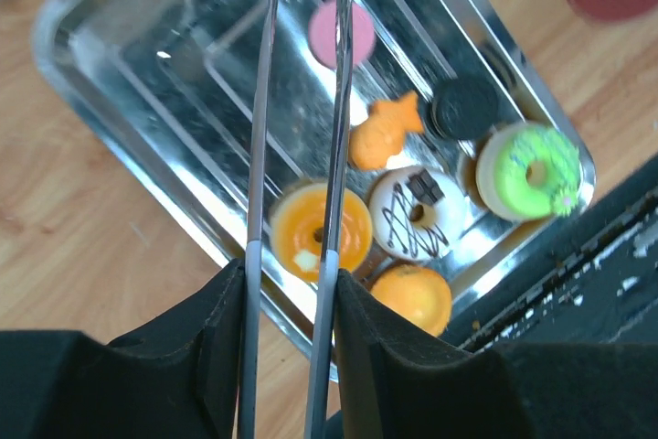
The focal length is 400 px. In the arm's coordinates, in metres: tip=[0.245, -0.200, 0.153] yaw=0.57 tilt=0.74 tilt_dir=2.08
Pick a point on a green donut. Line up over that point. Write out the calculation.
Green donut: pixel (540, 146)
Going straight down, the gripper lands at: (284, 228)
Gap right in the image ≈ 0.171 m
Gap up in the image ≈ 0.057 m
Image right, in the arm's axes = (cos(yaw), sin(yaw)) = (cos(0.57), sin(0.57)) = (0.842, 0.540)
Image up, in the arm's axes = (-sin(yaw), cos(yaw)) = (-0.540, 0.842)
Move = gap right × image right + gap up × image up = 0.171 × (0.842, 0.540) + 0.057 × (-0.540, 0.842) = (0.113, 0.140) m
Target = tip + move = (0.245, -0.200) + (0.113, 0.140) = (0.358, -0.060) m
Distance to move = √(0.113² + 0.140²) = 0.180 m
Lined up already (within 0.02 m)? 0.180 ≥ 0.02, so no
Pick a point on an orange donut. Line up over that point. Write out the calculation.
Orange donut: pixel (410, 288)
Going straight down, the gripper lands at: (284, 228)
Gap right in the image ≈ 0.089 m
Gap up in the image ≈ -0.043 m
Image right, in the arm's axes = (cos(yaw), sin(yaw)) = (cos(0.57), sin(0.57)) = (0.842, 0.540)
Image up, in the arm's axes = (-sin(yaw), cos(yaw)) = (-0.540, 0.842)
Move = gap right × image right + gap up × image up = 0.089 × (0.842, 0.540) + (-0.043) × (-0.540, 0.842) = (0.098, 0.012) m
Target = tip + move = (0.245, -0.200) + (0.098, 0.012) = (0.343, -0.188) m
Distance to move = √(0.098² + 0.012²) = 0.099 m
Lined up already (within 0.02 m)? 0.099 ≥ 0.02, so no
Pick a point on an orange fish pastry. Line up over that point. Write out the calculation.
Orange fish pastry: pixel (378, 136)
Going straight down, the gripper lands at: (284, 228)
Gap right in the image ≈ 0.063 m
Gap up in the image ≈ 0.062 m
Image right, in the arm's axes = (cos(yaw), sin(yaw)) = (cos(0.57), sin(0.57)) = (0.842, 0.540)
Image up, in the arm's axes = (-sin(yaw), cos(yaw)) = (-0.540, 0.842)
Move = gap right × image right + gap up × image up = 0.063 × (0.842, 0.540) + 0.062 × (-0.540, 0.842) = (0.020, 0.086) m
Target = tip + move = (0.245, -0.200) + (0.020, 0.086) = (0.265, -0.114) m
Distance to move = √(0.020² + 0.086²) = 0.088 m
Lined up already (within 0.02 m)? 0.088 ≥ 0.02, so no
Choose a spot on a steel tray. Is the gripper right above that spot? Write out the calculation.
Steel tray: pixel (147, 61)
Going straight down, the gripper lands at: (284, 228)
Gap right in the image ≈ -0.094 m
Gap up in the image ≈ 0.110 m
Image right, in the arm's axes = (cos(yaw), sin(yaw)) = (cos(0.57), sin(0.57)) = (0.842, 0.540)
Image up, in the arm's axes = (-sin(yaw), cos(yaw)) = (-0.540, 0.842)
Move = gap right × image right + gap up × image up = -0.094 × (0.842, 0.540) + 0.110 × (-0.540, 0.842) = (-0.139, 0.042) m
Target = tip + move = (0.245, -0.200) + (-0.139, 0.042) = (0.106, -0.158) m
Distance to move = √((-0.139)² + 0.042²) = 0.145 m
Lined up (within 0.02 m)? 0.145 ≥ 0.02, so no
